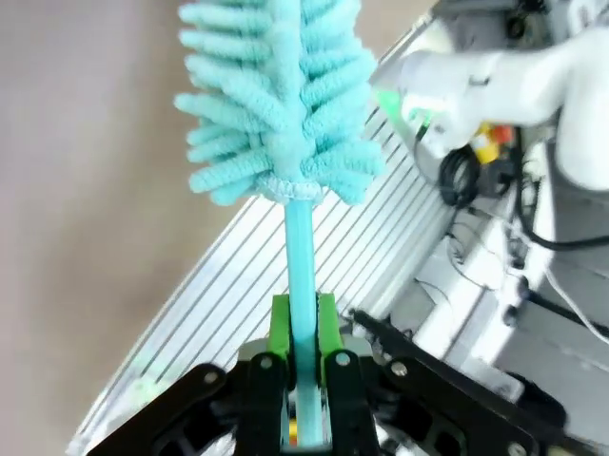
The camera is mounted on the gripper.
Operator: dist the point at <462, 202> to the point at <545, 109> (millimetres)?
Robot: 386 millimeters
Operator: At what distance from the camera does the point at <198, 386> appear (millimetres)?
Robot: 95 millimeters
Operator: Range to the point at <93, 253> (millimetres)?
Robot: 254 millimeters
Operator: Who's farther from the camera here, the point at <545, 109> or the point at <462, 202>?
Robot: The point at <462, 202>
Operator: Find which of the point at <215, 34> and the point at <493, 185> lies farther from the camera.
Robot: The point at <493, 185>
